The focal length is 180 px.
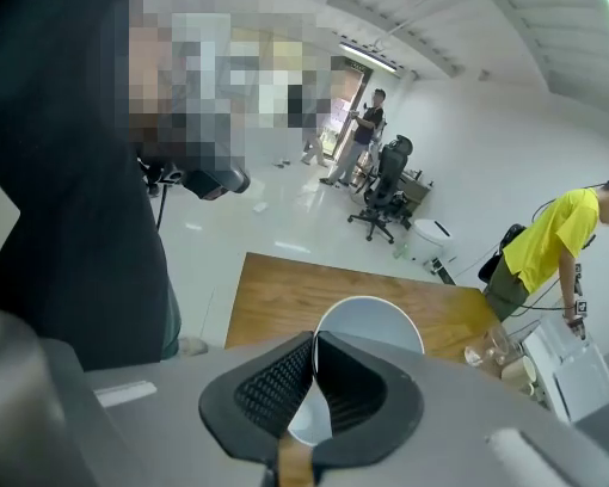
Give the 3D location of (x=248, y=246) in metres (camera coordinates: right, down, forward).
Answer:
(-0.461, 0.025, 1.461)

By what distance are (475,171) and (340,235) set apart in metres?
1.99

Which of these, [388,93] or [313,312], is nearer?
[313,312]

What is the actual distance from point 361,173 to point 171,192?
3.73 meters

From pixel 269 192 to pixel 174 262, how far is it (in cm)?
143.8

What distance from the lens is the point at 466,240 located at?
1700 millimetres

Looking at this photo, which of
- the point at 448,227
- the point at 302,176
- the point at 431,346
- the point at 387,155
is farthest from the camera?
the point at 302,176

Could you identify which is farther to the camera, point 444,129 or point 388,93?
point 388,93

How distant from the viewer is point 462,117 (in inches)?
70.25

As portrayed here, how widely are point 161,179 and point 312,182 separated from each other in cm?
291.9

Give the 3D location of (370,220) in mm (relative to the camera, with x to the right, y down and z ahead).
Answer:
(870, -308, 2254)

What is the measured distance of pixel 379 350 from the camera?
74 millimetres

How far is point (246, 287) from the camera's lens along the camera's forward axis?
33.5 centimetres

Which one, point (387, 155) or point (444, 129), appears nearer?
point (387, 155)

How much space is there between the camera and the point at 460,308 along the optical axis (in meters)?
0.47

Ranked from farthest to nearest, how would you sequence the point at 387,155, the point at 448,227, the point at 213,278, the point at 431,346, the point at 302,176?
the point at 302,176
the point at 448,227
the point at 387,155
the point at 213,278
the point at 431,346

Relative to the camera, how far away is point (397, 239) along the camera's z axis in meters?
2.32

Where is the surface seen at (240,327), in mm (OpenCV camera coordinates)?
(-106, 138, 273)

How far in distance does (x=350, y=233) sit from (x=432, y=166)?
1890 millimetres

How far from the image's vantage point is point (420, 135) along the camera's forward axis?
2.64 m

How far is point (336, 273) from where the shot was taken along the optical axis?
432mm

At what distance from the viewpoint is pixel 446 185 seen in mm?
2086

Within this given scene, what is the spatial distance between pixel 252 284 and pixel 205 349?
2.367 ft
